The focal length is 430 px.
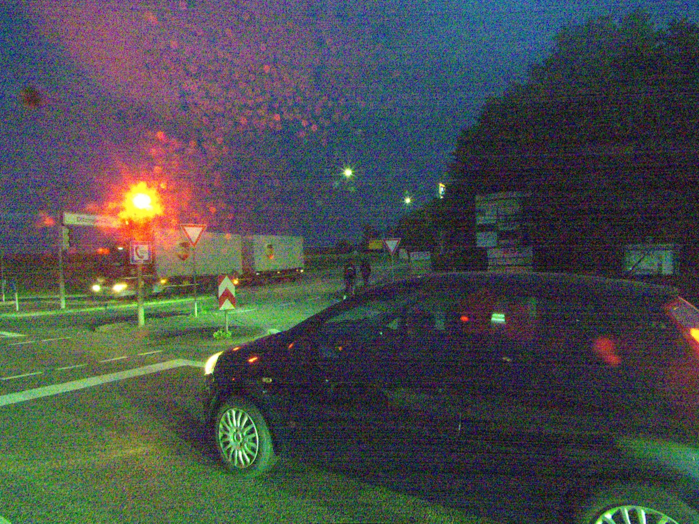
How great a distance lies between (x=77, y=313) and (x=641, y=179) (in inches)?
1030

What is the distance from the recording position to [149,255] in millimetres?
12206

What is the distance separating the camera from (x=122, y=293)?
2389cm

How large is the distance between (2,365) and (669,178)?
25849 millimetres

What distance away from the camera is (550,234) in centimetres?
2027

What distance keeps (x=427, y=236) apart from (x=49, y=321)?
44.6m

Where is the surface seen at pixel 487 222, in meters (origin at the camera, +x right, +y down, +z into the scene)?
(8.17, -2.21, 25.23)

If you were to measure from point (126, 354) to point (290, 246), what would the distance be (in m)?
30.4

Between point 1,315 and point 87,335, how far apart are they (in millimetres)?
7736

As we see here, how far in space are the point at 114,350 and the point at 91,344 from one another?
120 cm

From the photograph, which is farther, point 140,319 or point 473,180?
point 473,180

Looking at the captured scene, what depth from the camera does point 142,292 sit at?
2483cm

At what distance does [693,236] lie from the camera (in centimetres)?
1893

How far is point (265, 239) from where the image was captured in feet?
115

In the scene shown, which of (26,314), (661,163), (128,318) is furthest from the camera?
(661,163)

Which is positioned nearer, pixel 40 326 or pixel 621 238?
pixel 40 326

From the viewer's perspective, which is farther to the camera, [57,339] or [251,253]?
[251,253]

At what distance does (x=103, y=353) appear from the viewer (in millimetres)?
8053

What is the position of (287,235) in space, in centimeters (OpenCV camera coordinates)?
(-545, -223, 3809)

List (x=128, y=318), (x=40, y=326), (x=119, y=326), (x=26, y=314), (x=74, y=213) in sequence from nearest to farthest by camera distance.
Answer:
(x=119, y=326) < (x=40, y=326) < (x=128, y=318) < (x=26, y=314) < (x=74, y=213)

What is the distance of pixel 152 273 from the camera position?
25.3 meters

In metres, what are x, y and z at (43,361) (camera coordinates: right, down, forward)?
(-5.22, 1.64, 7.39)

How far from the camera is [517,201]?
24386mm
